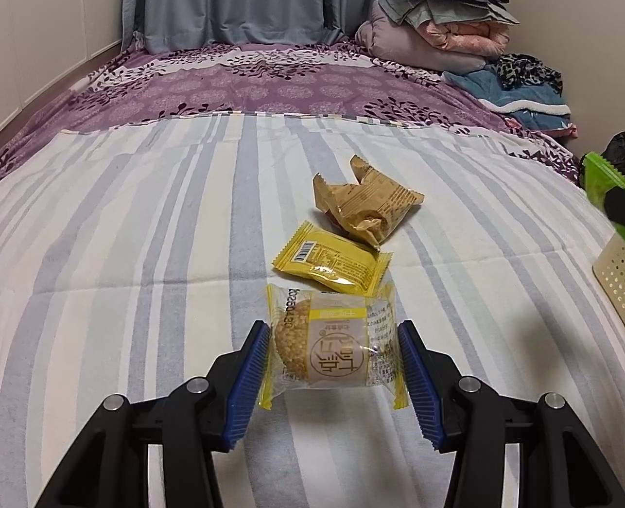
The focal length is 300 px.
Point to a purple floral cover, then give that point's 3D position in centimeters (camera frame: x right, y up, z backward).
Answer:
[262,84], at (-14.6, 46.9, -72.8)

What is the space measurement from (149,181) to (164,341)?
8.34 inches

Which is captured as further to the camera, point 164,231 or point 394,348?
point 164,231

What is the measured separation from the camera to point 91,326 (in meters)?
0.166

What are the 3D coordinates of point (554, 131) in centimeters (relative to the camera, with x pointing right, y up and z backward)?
(97.7, 50.8, -84.6)

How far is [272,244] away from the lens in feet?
0.776

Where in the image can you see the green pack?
(602, 178)

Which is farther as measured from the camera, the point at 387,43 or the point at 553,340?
the point at 387,43

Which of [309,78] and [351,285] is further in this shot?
[309,78]

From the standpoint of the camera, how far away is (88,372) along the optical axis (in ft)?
0.471

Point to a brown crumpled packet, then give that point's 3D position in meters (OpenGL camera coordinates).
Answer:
(366,204), at (0.041, 0.038, -0.226)

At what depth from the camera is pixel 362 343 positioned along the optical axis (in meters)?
0.102

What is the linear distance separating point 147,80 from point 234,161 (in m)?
0.754

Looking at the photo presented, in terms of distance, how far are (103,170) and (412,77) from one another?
3.436 feet

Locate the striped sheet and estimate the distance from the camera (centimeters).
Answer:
[116, 251], 21.7 centimeters

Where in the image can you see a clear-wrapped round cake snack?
[331, 344]

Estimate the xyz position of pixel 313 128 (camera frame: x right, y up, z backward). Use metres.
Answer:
(0.000, 0.245, -0.549)

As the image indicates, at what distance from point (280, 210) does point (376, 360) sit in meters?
0.193

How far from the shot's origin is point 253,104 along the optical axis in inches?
24.78

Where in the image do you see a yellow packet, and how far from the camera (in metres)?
(331, 263), 0.212 metres

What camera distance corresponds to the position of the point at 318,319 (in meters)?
0.109

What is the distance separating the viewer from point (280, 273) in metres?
0.216

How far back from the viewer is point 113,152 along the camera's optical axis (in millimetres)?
427
